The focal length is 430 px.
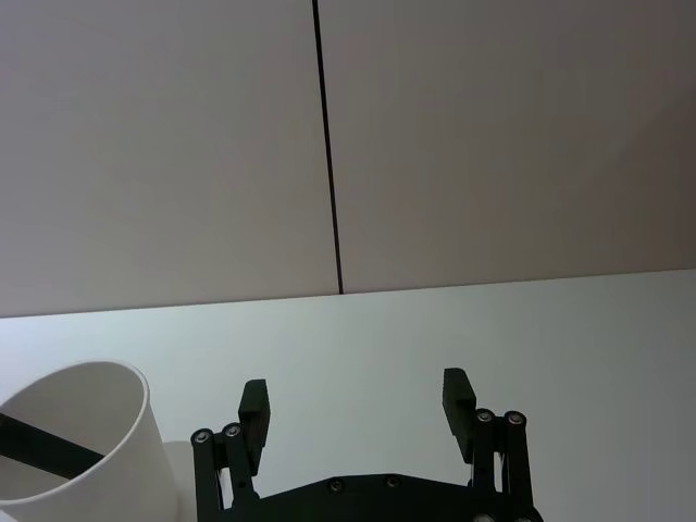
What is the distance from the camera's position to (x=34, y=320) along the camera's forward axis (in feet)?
1.522

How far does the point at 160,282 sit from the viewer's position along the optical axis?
46.3cm

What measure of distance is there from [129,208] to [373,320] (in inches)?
10.35

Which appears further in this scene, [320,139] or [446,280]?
[446,280]

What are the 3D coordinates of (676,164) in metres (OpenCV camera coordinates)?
(0.310, -0.091, 0.398)

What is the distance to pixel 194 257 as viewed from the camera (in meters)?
0.446

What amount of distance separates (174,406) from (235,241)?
16.4cm

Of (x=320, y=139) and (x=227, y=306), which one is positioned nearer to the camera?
(x=320, y=139)

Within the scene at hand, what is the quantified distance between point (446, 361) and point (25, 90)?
1.395ft

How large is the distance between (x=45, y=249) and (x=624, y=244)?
1.980ft

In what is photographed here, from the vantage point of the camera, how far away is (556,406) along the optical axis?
350 mm

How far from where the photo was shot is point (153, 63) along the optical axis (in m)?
0.339

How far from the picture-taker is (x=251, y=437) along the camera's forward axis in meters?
0.154

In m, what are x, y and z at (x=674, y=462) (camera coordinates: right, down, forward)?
(0.241, 0.148, 0.311)

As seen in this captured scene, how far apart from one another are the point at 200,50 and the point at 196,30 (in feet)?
0.045

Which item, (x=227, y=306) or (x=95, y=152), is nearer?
(x=95, y=152)

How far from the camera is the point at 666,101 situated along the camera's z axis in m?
0.364

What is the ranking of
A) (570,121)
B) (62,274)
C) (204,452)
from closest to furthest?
(204,452) < (570,121) < (62,274)

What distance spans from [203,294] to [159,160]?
156 mm

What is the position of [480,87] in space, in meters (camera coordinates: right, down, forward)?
(0.112, -0.145, 0.355)

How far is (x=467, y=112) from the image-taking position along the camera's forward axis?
1.204 ft

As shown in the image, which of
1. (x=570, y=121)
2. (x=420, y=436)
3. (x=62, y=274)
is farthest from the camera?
(x=62, y=274)

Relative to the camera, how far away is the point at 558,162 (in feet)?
1.295
